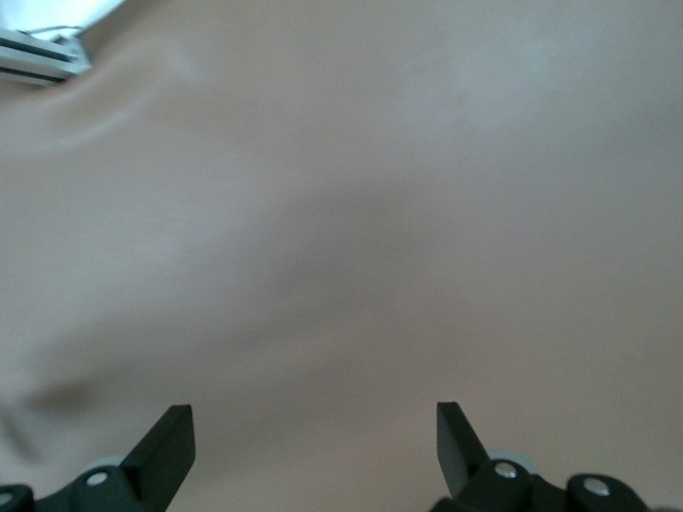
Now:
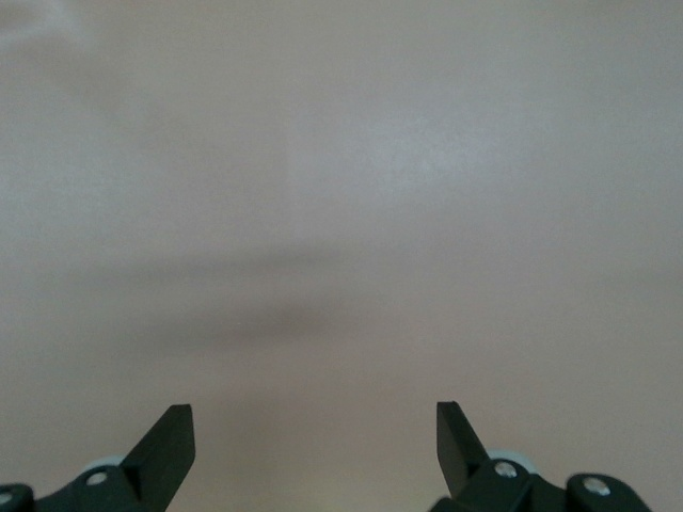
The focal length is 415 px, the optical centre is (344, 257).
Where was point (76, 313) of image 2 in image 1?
[292, 361]
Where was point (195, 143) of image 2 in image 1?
[363, 141]
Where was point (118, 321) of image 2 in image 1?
[337, 358]
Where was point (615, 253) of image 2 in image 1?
out of view
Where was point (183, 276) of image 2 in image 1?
[392, 293]
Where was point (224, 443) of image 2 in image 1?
hidden
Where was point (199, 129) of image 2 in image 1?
[362, 123]
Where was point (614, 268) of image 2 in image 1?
out of view
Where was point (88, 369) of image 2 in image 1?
[321, 413]
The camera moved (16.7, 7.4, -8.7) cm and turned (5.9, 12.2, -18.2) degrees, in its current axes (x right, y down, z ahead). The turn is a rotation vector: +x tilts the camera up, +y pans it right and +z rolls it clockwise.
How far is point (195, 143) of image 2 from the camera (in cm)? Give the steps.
Match in image 1: (363, 141)
Lens distortion: small
With the camera's turn undone = (363, 141) rotated by (-5.9, -12.2, 18.2) degrees = (304, 183)
Disparity in x = 304 - 195 = 109 px
Pixels from centre = 304 - 344 = -40 px
Depth = (focal length * move right - pixels from centre * move ahead) / disparity = (415 * 16.7 - (-40) * (-8.7)) / 109 = (6930.5 - 348) / 109 = 6582.5 / 109 = 60.4 cm
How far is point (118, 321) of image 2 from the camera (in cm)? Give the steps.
Match in image 1: (337, 358)
Lens distortion: small
With the camera's turn undone = (337, 358) rotated by (-5.9, -12.2, 18.2) degrees = (206, 386)
Disparity in x = 206 - 118 = 88 px
Pixels from centre = 206 - 344 = -138 px
Depth = (focal length * move right - pixels from centre * move ahead) / disparity = (415 * 16.7 - (-138) * (-8.7)) / 88 = (6930.5 - 1200.6) / 88 = 5729.9 / 88 = 65.1 cm
